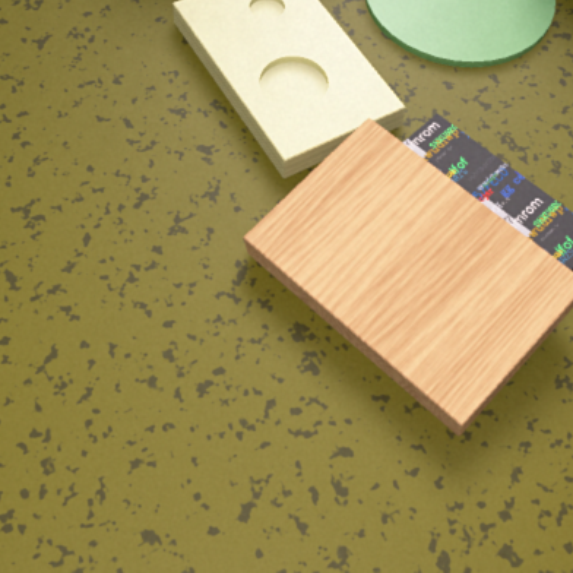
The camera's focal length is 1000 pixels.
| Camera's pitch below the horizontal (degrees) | 60° |
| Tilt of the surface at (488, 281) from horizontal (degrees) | 10° |
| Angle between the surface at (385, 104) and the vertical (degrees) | 89° |
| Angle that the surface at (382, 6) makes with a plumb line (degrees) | 90° |
